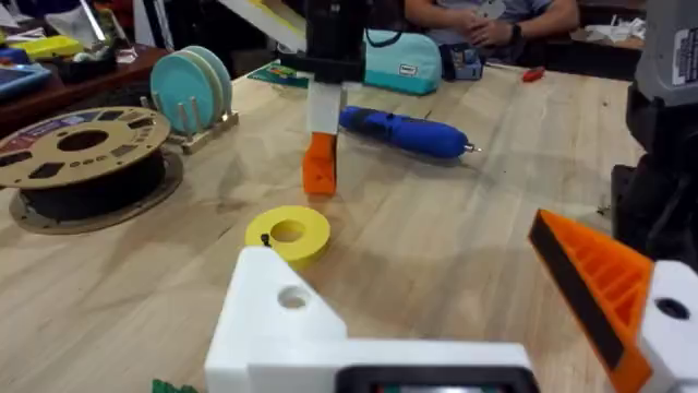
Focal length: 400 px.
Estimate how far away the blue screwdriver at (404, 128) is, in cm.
56.2
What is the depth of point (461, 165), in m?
0.550
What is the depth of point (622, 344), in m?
0.139
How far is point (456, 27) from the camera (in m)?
1.388
